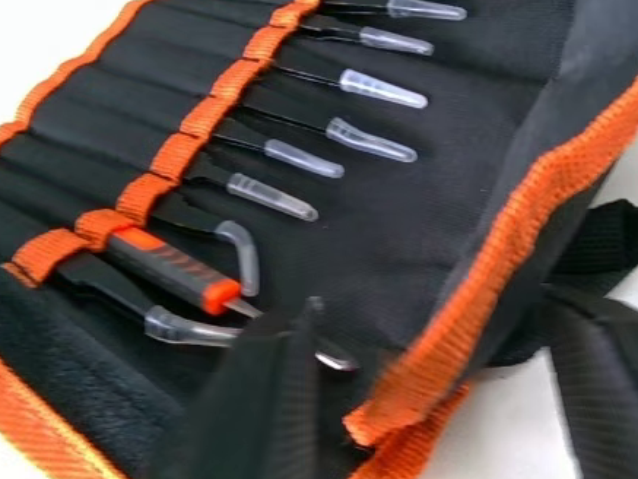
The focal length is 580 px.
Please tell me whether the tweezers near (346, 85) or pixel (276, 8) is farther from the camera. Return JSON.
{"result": "pixel (276, 8)"}

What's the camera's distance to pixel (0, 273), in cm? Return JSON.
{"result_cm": 13.8}

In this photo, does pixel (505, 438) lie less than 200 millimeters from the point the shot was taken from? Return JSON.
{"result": true}

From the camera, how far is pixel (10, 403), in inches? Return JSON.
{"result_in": 4.5}

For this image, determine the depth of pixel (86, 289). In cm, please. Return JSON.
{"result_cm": 13.2}

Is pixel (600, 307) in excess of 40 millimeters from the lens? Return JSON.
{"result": true}

